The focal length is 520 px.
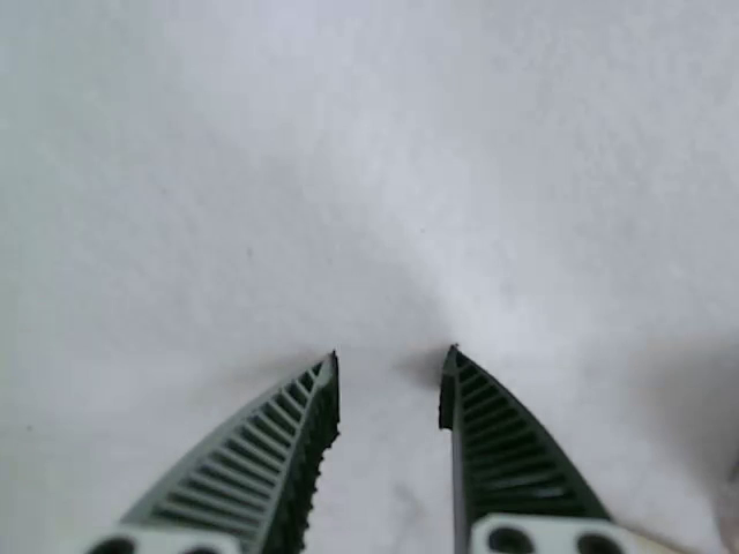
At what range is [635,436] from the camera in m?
0.131

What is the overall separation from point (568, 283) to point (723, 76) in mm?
58

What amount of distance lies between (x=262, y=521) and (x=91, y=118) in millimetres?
97

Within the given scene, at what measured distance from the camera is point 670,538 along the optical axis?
13.5cm

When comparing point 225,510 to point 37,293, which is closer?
point 225,510

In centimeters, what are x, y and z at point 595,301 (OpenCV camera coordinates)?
(5.4, 0.6, 12.6)

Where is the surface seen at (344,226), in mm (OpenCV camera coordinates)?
(-6, -12, 124)

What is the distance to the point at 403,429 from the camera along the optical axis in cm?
13.1

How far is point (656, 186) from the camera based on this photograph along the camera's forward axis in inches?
4.80

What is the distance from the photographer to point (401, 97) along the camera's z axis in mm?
119

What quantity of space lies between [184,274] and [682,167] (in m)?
0.120

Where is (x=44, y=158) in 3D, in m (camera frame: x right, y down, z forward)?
(-0.076, -0.028, 0.122)

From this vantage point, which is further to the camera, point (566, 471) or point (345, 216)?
point (345, 216)

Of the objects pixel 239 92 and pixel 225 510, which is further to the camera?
pixel 239 92

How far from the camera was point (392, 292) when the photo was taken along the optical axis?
126mm

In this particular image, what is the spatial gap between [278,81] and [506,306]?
75 millimetres

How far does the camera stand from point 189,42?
0.118 metres

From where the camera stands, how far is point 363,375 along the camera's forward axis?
5.07 inches

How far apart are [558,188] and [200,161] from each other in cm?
8.4

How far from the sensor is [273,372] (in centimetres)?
12.9

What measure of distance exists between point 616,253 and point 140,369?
0.389ft
